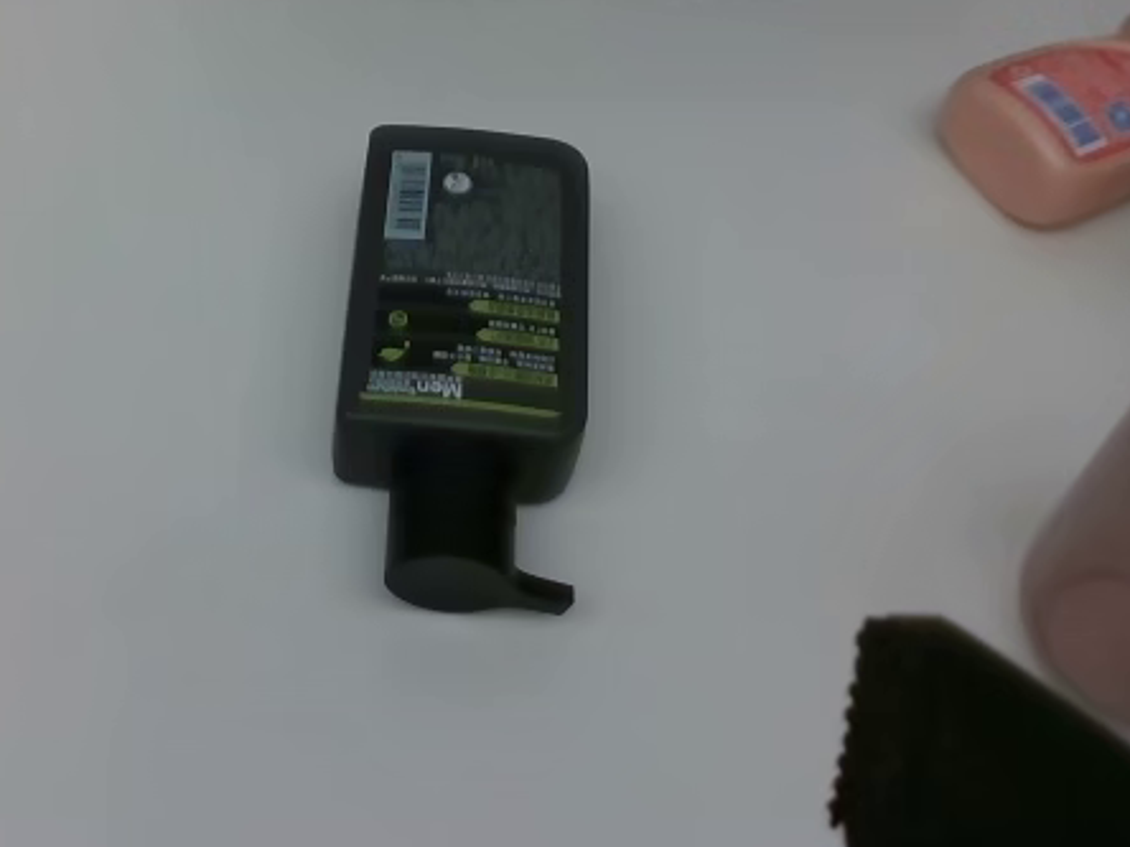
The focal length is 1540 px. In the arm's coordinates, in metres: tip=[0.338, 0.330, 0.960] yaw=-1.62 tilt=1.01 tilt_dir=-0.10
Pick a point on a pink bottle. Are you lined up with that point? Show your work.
Pink bottle: pixel (1057, 136)
Going straight down, the gripper lands: below the image
Error right in the image ≈ 0.218 m
Error up in the image ≈ 0.243 m
Image right, in the arm's axes = (cos(yaw), sin(yaw)) = (cos(-1.62), sin(-1.62)) = (-0.049, -0.999)
Image up, in the arm's axes = (-sin(yaw), cos(yaw)) = (0.999, -0.049)
Move = error right × image right + error up × image up = 0.218 × (-0.049, -0.999) + 0.243 × (0.999, -0.049) = (0.232, -0.230) m
New position = tip + move = (0.338, 0.330) + (0.232, -0.230) = (0.570, 0.100) m
Distance to move = √(0.232² + (-0.230)²) = 0.327 m
Lined up (within 0.02 m)? 0.327 ≥ 0.02, so no
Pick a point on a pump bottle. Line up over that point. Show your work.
Pump bottle: pixel (464, 319)
Going straight down, the gripper lands: below the image
Error right in the image ≈ 0.045 m
Error up in the image ≈ 0.178 m
Image right, in the arm's axes = (cos(yaw), sin(yaw)) = (cos(-1.62), sin(-1.62)) = (-0.049, -0.999)
Image up, in the arm's axes = (-sin(yaw), cos(yaw)) = (0.999, -0.049)
Move = error right × image right + error up × image up = 0.045 × (-0.049, -0.999) + 0.178 × (0.999, -0.049) = (0.176, -0.054) m
New position = tip + move = (0.338, 0.330) + (0.176, -0.054) = (0.514, 0.276) m
Distance to move = √(0.176² + (-0.054)²) = 0.184 m
Lined up before the move (within 0.02 m)? 0.184 ≥ 0.02, so no
